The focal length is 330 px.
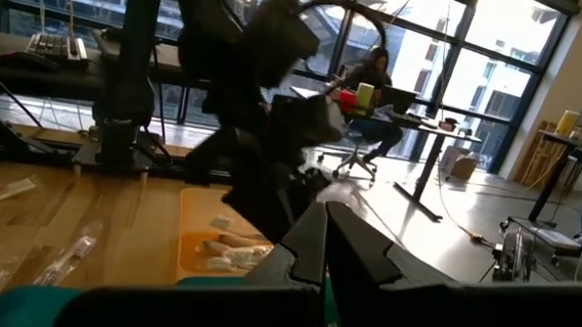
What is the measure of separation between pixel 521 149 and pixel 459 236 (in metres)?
2.36

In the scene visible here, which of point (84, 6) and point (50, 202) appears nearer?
point (50, 202)

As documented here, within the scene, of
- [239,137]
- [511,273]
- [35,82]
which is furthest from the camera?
[511,273]

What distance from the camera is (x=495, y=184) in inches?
168.39

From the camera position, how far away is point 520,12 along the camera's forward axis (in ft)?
12.19

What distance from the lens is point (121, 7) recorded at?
2.91 m

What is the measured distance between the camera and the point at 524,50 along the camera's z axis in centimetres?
391.0

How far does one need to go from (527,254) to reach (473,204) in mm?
2008

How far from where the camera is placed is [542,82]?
400.2 cm

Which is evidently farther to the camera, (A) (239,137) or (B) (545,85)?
(B) (545,85)

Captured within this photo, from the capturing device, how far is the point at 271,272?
0.202 feet

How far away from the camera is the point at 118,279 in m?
0.38

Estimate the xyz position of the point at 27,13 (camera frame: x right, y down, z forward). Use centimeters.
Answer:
(-224.3, -127.2, 279.7)

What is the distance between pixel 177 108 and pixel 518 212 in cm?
384.1

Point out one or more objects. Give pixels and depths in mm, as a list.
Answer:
- desk (441, 133): 2644 mm

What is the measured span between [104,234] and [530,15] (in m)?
4.87

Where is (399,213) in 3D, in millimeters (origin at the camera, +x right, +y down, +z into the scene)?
(945, 432, 2865)

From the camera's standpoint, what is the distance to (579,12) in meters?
3.65
